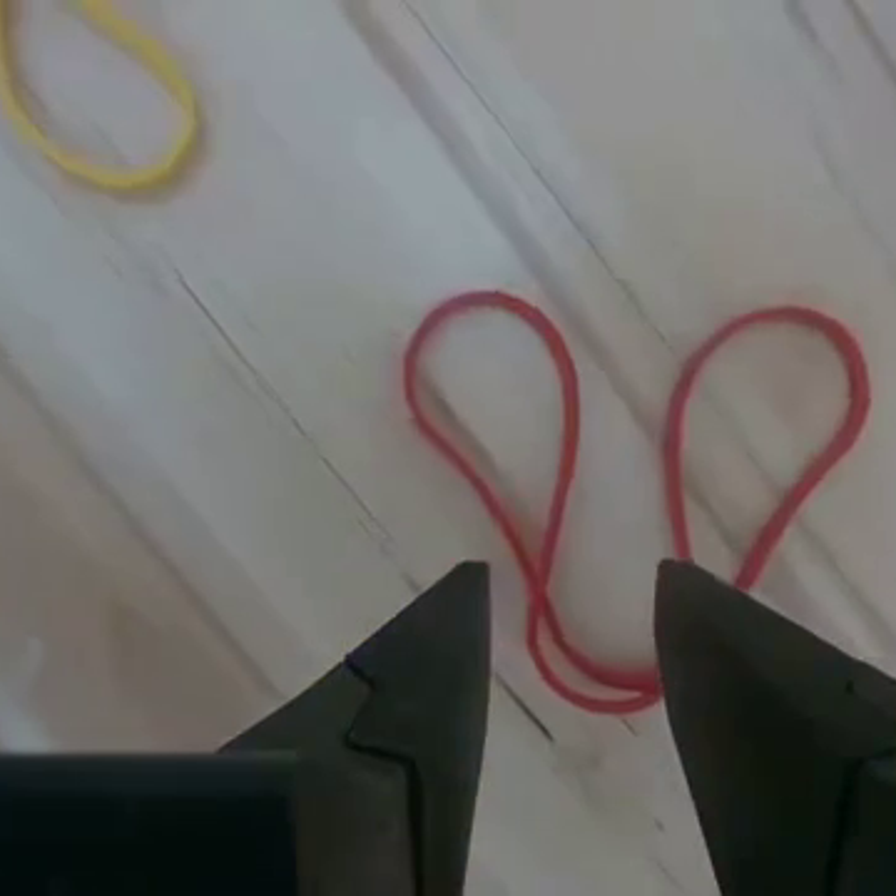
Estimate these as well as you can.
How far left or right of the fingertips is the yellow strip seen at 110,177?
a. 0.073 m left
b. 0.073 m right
a.
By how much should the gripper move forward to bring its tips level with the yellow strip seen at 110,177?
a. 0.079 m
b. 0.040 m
b.
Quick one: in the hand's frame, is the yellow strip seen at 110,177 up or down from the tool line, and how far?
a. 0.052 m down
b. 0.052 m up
b.
